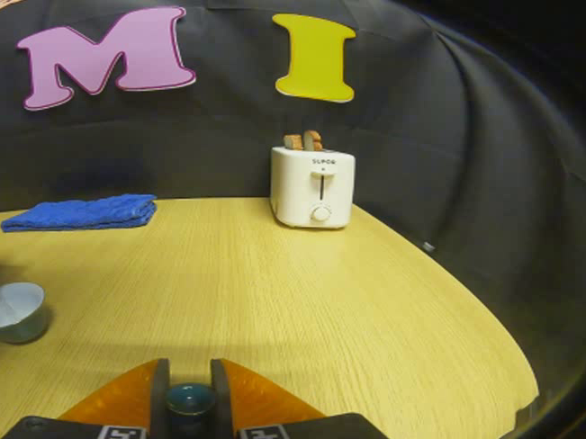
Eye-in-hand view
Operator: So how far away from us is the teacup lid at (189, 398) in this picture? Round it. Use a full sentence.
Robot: The teacup lid at (189, 398) lies at roughly 9cm from the camera.
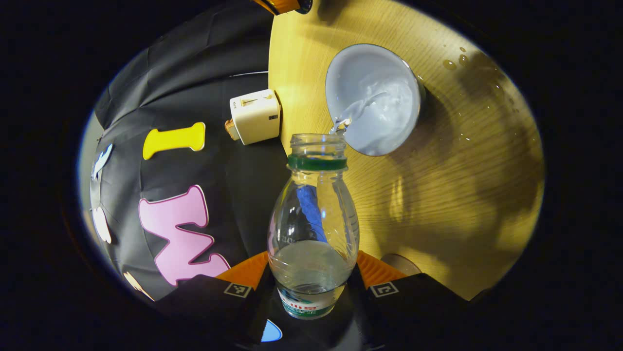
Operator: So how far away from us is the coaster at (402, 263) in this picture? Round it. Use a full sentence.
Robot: The coaster at (402, 263) lies at roughly 15cm from the camera.
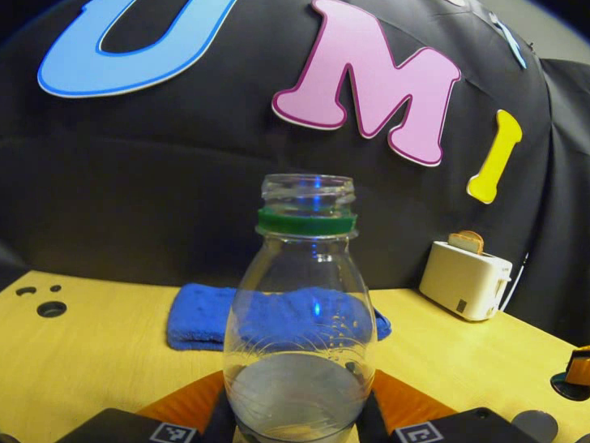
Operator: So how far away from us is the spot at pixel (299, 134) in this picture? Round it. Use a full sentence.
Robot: The spot at pixel (299, 134) lies at roughly 36cm from the camera.
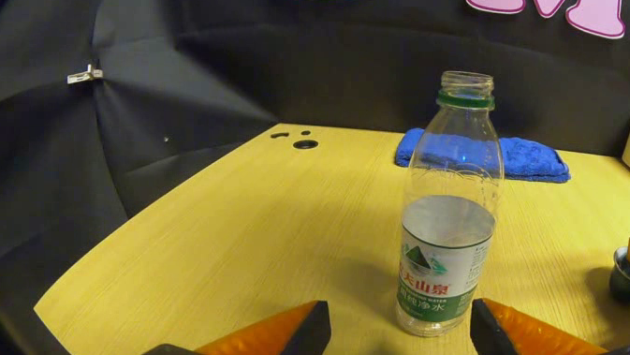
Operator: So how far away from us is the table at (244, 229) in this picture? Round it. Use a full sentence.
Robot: The table at (244, 229) lies at roughly 38cm from the camera.
